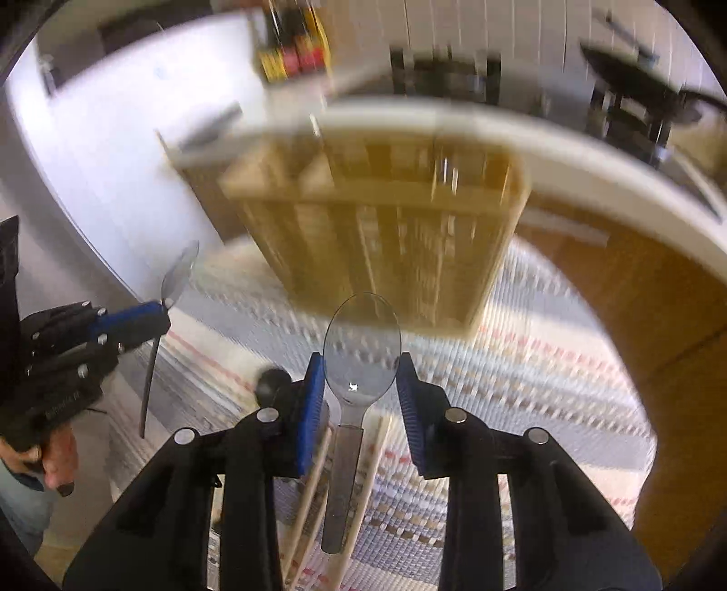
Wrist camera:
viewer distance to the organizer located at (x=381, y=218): 0.137 m.
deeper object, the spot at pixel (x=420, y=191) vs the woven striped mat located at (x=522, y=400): The woven striped mat located at (x=522, y=400).
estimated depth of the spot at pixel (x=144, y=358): 0.274 m.
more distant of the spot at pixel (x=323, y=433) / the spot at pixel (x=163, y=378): The spot at pixel (x=163, y=378).
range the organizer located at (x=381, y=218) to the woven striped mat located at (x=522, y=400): 0.180 m.
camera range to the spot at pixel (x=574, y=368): 0.190 m.
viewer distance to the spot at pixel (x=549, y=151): 0.211 m.
